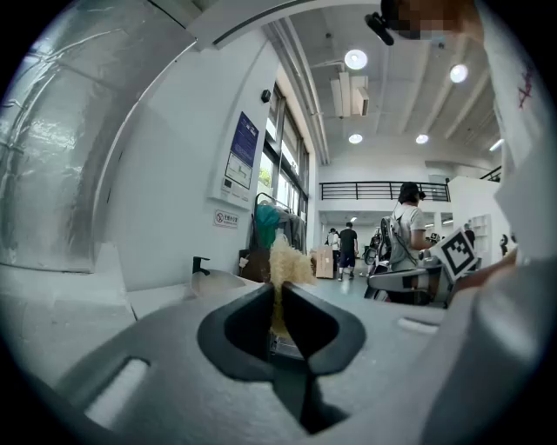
1. camera to point [340, 189] distance pls
approximately 539 cm
2. camera to point [280, 312] distance pls
approximately 10 cm
3. camera to point [203, 154] distance pls
approximately 73 cm
4. camera to point [326, 209] distance pls
approximately 548 cm
5. camera to point [253, 99] distance pls
approximately 110 cm
6. camera to the sponge at [285, 262] distance pls
approximately 12 cm
7. distance camera point [286, 169]
approximately 275 cm
8. Can you tell how far point [278, 110] is from the camera?
approximately 256 cm
